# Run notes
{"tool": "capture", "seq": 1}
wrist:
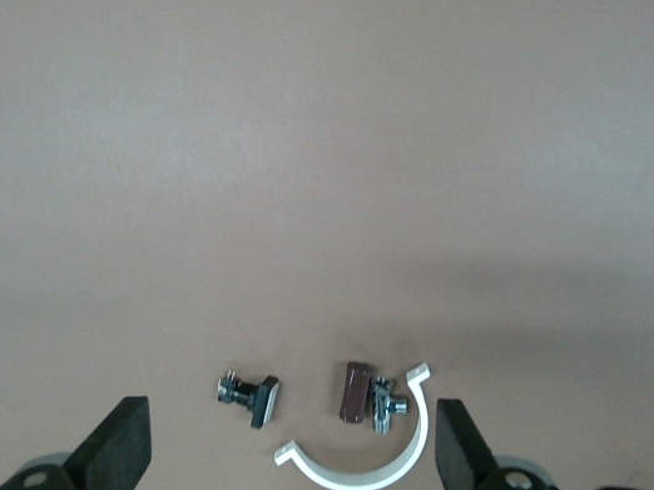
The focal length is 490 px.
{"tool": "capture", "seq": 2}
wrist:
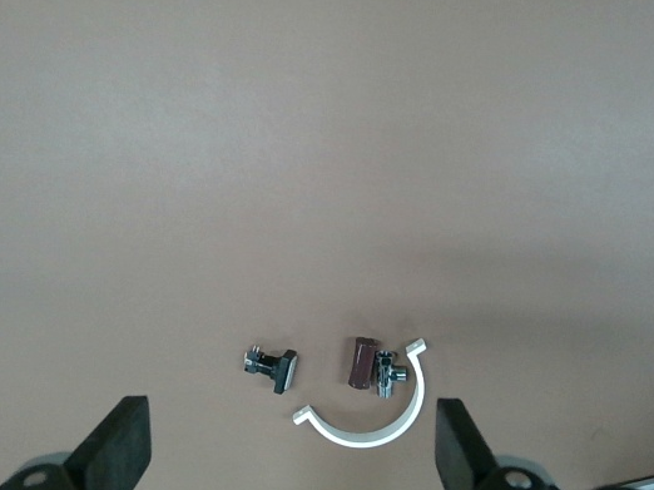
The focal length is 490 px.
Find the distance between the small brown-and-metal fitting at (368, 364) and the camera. 62.0cm
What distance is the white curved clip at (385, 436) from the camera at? 63.5cm
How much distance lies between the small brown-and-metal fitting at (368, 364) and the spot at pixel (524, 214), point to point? 27.3cm
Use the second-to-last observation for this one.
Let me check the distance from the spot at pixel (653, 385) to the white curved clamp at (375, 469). 32.5cm
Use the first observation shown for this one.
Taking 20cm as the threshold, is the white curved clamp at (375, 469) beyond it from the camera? yes
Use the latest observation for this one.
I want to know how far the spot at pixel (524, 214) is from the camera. 61.5cm
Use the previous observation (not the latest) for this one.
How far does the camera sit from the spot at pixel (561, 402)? 54.4cm
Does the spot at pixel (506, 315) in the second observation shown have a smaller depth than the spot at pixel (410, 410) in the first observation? no
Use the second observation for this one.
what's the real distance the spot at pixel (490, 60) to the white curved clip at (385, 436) 49.4cm
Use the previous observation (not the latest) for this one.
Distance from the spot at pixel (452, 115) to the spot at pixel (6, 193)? 49.9cm
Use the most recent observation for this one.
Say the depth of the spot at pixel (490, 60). 59.0cm
